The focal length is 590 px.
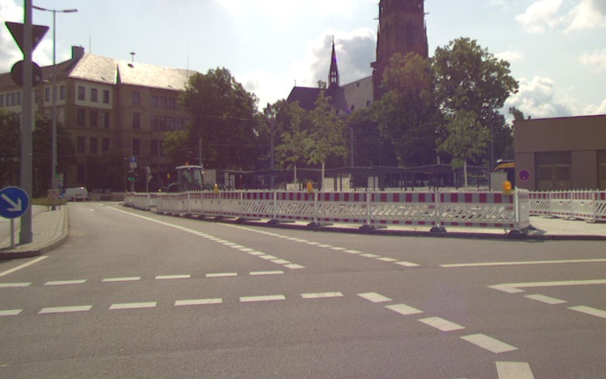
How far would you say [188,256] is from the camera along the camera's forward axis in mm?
11319

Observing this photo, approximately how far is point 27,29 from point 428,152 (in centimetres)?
6780

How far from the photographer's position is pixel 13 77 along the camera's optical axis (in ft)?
42.4

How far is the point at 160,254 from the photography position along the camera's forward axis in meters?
11.7

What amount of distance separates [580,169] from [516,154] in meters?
3.22

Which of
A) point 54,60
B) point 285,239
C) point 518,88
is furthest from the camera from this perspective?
point 518,88

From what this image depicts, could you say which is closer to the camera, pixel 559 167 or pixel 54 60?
pixel 559 167

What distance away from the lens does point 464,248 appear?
12.2m

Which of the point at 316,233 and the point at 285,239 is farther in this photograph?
the point at 316,233

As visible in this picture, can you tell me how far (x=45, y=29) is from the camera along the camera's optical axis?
13.1m

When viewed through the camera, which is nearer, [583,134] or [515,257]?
[515,257]

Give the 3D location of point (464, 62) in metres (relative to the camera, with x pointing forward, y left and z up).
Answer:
(73.99, -20.90, 15.94)

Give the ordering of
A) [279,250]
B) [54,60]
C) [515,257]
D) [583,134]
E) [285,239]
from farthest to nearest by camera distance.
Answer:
[54,60] → [583,134] → [285,239] → [279,250] → [515,257]

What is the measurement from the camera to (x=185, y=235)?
16.5 meters

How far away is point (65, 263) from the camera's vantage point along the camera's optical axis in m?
10.5

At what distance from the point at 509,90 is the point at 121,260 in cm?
6921

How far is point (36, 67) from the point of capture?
13.0m

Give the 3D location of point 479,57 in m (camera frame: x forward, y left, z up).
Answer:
(74.33, -23.06, 16.60)

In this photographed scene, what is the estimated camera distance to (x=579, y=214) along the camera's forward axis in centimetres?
2081

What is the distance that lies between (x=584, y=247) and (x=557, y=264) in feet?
10.8

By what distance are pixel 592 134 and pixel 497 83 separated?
155 ft

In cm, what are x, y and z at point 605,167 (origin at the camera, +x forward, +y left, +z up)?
(2803, -1499, 102)

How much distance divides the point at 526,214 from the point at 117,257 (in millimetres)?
11707
